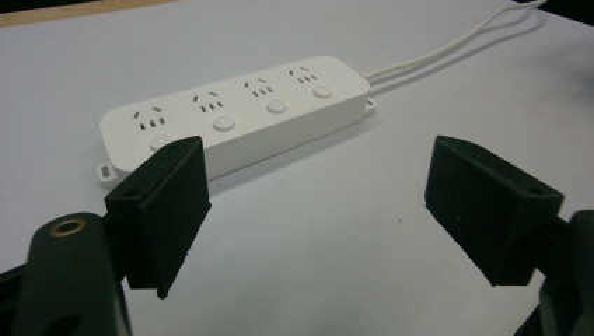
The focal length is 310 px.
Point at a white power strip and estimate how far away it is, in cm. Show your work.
Location: (261, 112)
Endpoints: (109, 157), (369, 90)
Size in pixels = sqrt((369 - 109)^2 + (157 - 90)^2) = 268 px
Real size: about 19.5 cm
Distance from the camera = focal length * real size / size in pixels = 310 * 19.5 / 268 = 22.6 cm
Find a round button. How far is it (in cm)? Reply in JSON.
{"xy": [223, 123], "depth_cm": 20.7}
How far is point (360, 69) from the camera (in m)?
0.341
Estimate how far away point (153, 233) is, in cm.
7.2
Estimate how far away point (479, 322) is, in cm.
16.3
